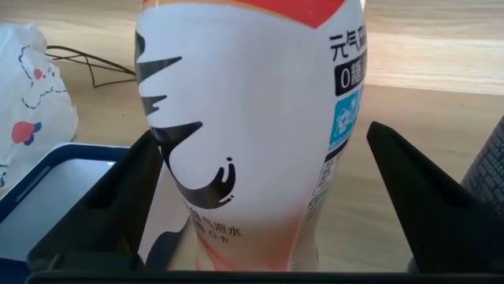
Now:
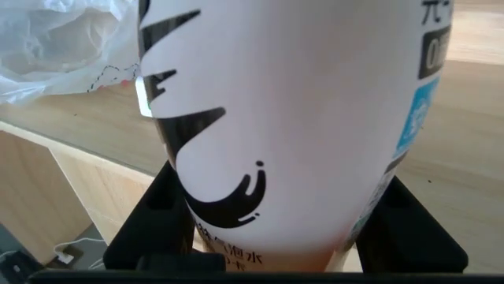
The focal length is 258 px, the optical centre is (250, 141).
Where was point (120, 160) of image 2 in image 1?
out of view
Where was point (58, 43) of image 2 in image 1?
out of view
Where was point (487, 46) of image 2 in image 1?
out of view
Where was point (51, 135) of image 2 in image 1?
out of view
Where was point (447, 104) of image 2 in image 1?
out of view
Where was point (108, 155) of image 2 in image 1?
out of view
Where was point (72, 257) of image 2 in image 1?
out of view
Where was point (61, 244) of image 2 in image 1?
out of view
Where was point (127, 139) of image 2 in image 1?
out of view
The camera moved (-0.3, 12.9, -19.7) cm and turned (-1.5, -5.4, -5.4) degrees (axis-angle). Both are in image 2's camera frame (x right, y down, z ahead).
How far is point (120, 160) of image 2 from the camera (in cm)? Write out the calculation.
In image 1: out of view, so can't triangulate
Depth by eye ≈ 28.4 cm
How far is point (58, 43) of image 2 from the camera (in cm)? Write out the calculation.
In image 1: out of view, so can't triangulate
Depth by eye ≈ 52.3 cm
